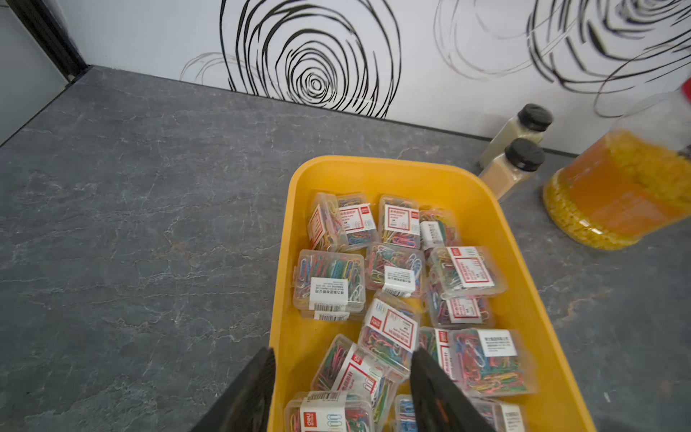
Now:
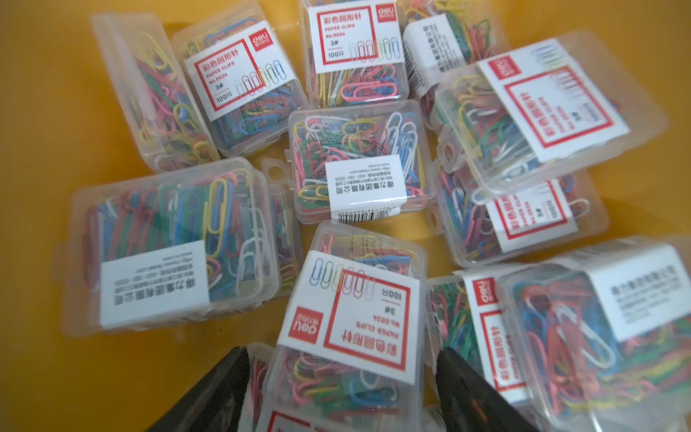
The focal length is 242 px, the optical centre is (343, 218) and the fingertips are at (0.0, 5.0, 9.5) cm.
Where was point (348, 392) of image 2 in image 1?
[389, 351]
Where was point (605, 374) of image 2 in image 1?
[483, 372]
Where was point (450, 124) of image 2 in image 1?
[435, 265]
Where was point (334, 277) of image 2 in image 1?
[385, 310]
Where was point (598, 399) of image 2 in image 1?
[480, 385]
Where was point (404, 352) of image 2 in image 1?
[410, 343]
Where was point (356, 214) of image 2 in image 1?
[392, 290]
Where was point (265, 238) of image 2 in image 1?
[361, 287]
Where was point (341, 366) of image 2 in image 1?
[387, 342]
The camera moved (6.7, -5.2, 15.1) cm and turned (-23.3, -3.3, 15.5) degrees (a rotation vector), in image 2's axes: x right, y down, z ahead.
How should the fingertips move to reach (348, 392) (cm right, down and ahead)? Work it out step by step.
In image 1: (389, 351)
Lens distortion: small
Without the rotation = (389, 351) rotated by (23.3, 3.3, -15.5) degrees = (416, 227)
Disparity in y = 227 - 392 = -165 px
Pixels from centre = 227 - 218 = 9 px
Depth = (focal length * move down - pixels from centre * move ahead) / disparity = (242 * (-5.2) - 9 * 15.1) / (-165) = (-1258.4 - 135.9) / (-165) = -1394.3 / (-165) = 8.5 cm
Right of the camera ≈ 0.2 cm
Down from the camera ≈ 5.7 cm
From the fingertips = (right, down, depth) - fingertips = (0.2, 5.7, 8.5) - (0.0, 5.0, 9.5) = (0.2, 0.7, -1.0) cm
Between the fingers? yes
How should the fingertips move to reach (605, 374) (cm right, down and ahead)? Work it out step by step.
In image 1: (483, 372)
Lens distortion: small
Without the rotation = (483, 372) rotated by (23.3, 3.3, -15.5) degrees = (504, 222)
Disparity in y = 222 - 374 = -152 px
Pixels from centre = 222 - 218 = 4 px
Depth = (focal length * move down - pixels from centre * move ahead) / disparity = (242 * (-5.2) - 4 * 15.1) / (-152) = (-1258.4 - 60.4) / (-152) = -1318.8 / (-152) = 8.7 cm
Right of the camera ≈ 9.5 cm
Down from the camera ≈ 5.3 cm
From the fingertips = (right, down, depth) - fingertips = (9.5, 5.3, 8.7) - (0.0, 5.0, 9.5) = (9.5, 0.3, -0.8) cm
Between the fingers? no
